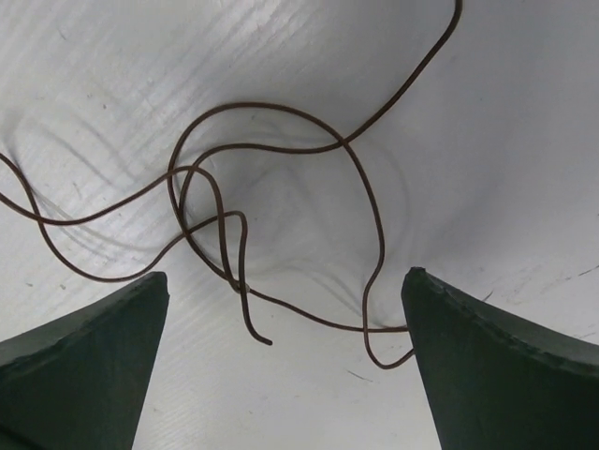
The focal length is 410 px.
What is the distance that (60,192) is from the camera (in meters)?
0.161

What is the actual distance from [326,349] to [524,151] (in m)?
0.120

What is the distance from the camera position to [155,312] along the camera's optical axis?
133 millimetres

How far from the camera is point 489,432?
0.086 metres

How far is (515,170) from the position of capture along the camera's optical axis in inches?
5.56

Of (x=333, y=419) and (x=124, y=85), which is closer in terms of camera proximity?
(x=124, y=85)

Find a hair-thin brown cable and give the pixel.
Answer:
(344, 141)

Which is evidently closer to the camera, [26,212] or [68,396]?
[68,396]

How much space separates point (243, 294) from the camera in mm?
180

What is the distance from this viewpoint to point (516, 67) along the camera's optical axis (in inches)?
4.92

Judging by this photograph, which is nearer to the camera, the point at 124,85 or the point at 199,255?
the point at 124,85

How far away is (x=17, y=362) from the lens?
0.067m

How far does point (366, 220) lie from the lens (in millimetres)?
157

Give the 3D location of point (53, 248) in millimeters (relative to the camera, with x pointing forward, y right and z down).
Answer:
(177, -110, 11)

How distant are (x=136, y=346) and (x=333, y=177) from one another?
8.6cm

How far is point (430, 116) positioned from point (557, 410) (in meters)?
0.096

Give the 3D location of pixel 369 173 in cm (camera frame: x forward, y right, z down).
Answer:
(14.7, 2.5, -1.8)

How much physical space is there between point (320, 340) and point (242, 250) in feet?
0.198
